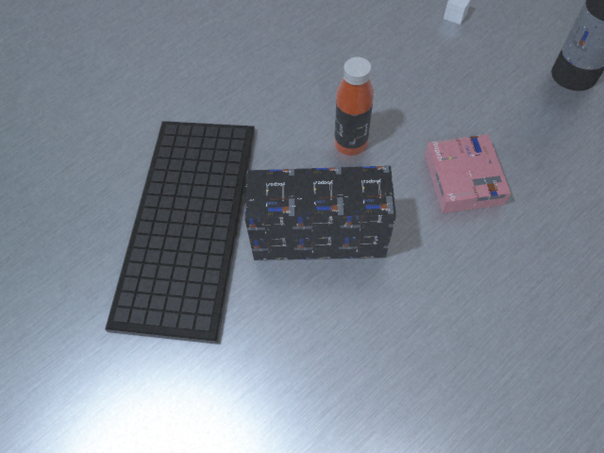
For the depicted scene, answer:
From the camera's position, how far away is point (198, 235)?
26.86 inches

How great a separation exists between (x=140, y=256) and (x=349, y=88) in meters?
0.32

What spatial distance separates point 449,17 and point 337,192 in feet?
1.36

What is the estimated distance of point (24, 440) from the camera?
1.928ft

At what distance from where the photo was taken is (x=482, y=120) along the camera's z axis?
30.53 inches

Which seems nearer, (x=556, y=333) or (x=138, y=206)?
(x=556, y=333)

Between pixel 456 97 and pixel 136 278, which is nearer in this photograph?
pixel 136 278

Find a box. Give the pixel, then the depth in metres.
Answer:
[466, 174], 0.702 metres

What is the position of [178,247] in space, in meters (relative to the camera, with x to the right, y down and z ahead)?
(-0.149, 0.026, 0.678)

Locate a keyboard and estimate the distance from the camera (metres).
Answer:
(184, 234), 0.683 metres

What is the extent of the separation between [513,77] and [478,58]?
0.187 ft

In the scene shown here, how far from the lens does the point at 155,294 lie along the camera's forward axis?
2.131ft

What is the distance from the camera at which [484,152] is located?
71.7 centimetres

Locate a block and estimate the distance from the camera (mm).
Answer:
[457, 10], 846 mm

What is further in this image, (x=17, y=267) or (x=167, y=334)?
(x=17, y=267)

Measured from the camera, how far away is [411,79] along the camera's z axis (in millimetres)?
813

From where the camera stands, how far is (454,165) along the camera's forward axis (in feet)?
2.32

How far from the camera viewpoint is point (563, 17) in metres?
0.86

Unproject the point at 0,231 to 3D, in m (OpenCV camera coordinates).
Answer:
(-0.389, 0.007, 0.711)

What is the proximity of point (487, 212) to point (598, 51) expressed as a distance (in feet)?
0.81
